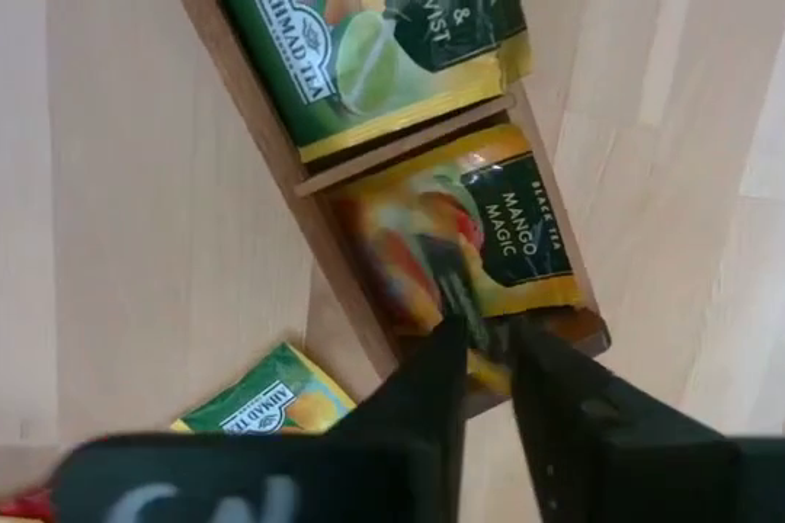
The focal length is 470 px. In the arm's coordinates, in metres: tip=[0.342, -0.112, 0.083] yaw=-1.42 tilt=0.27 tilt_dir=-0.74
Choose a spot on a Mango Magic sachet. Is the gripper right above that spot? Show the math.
Mango Magic sachet: pixel (470, 247)
Going straight down, the gripper lands at: (430, 288)
Gap right in the image: about 0.012 m
Gap up in the image: about 0.014 m
Image right, in the arm's axes = (cos(yaw), sin(yaw)) = (cos(-1.42), sin(-1.42)) = (0.150, -0.989)
Image up, in the arm's axes = (-sin(yaw), cos(yaw)) = (0.989, 0.150)
Move = gap right * image right + gap up * image up = 0.012 * (0.150, -0.989) + 0.014 * (0.989, 0.150) = (0.016, -0.010) m
Goal = tip + move = (0.342, -0.112) + (0.016, -0.010) = (0.358, -0.122) m
Length of the move = sqrt(0.016^2 + (-0.010)^2) = 0.019 m
Lined up (within 0.02 m)? 0.019 < 0.02, so yes
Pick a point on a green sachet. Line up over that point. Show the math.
Green sachet: pixel (368, 60)
Going straight down, the gripper lands at: (430, 288)
Gap right in the image: about -0.020 m
Gap up in the image: about 0.069 m
Image right, in the arm's axes = (cos(yaw), sin(yaw)) = (cos(-1.42), sin(-1.42)) = (0.150, -0.989)
Image up, in the arm's axes = (-sin(yaw), cos(yaw)) = (0.989, 0.150)
Move = gap right * image right + gap up * image up = -0.020 * (0.150, -0.989) + 0.069 * (0.989, 0.150) = (0.065, 0.030) m
Goal = tip + move = (0.342, -0.112) + (0.065, 0.030) = (0.407, -0.082) m
Length of the move = sqrt(0.065^2 + 0.030^2) = 0.072 m
Lined up already (within 0.02 m)? 0.072 >= 0.02, so no
